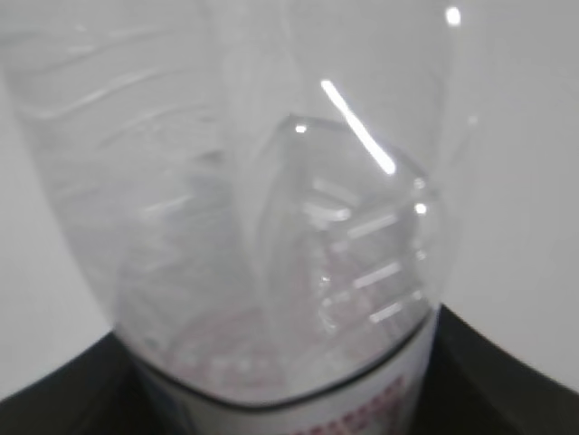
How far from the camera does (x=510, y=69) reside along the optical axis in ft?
1.089

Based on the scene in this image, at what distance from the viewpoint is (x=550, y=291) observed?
0.284m

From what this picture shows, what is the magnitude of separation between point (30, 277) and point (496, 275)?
302mm

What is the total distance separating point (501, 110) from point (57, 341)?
1.110 feet

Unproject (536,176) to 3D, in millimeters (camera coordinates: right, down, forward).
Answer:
(169, -17, 310)

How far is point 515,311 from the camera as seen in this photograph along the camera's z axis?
28.0 centimetres

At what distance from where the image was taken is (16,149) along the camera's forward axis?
1.059 ft

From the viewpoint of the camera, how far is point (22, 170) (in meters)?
0.318

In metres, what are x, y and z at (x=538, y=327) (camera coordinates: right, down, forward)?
(0.153, 0.078, 0.277)

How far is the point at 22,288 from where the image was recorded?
29.2 centimetres

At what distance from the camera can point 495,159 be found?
0.314 metres

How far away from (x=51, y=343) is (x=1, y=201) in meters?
0.106

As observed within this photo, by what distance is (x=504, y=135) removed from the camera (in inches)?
12.62

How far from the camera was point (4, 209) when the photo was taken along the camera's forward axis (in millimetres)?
307

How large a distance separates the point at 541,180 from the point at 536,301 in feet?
0.274

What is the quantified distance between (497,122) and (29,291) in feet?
1.114

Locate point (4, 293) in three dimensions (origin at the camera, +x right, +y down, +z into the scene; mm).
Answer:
(-189, 60, 294)

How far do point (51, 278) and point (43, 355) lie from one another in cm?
4.7
